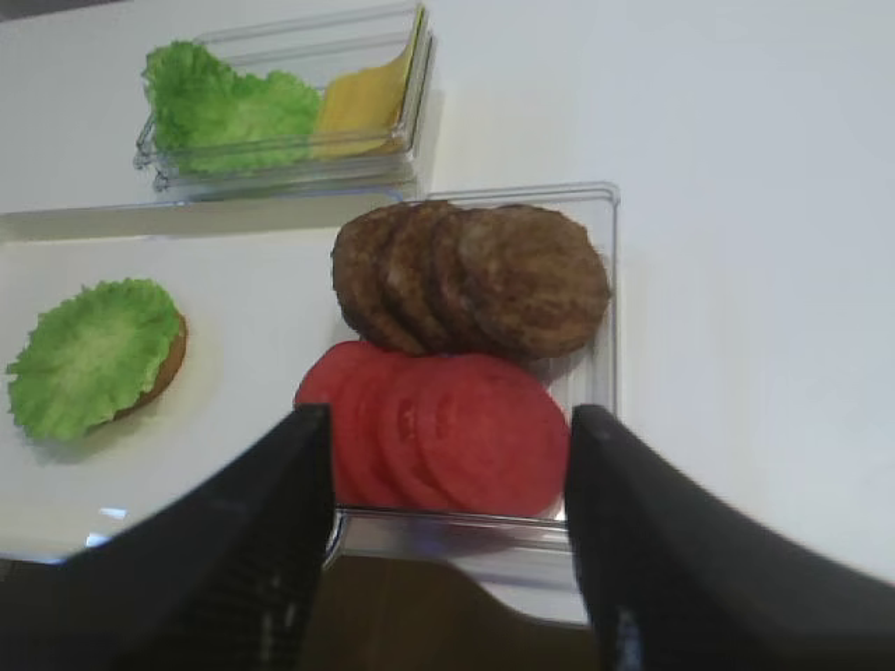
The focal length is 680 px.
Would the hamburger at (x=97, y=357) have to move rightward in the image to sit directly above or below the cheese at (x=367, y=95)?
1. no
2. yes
2.
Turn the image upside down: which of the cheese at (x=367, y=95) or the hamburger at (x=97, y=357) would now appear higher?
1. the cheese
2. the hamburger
2.
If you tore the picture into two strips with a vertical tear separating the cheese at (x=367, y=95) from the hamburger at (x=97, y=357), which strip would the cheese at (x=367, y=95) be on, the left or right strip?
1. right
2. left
1.
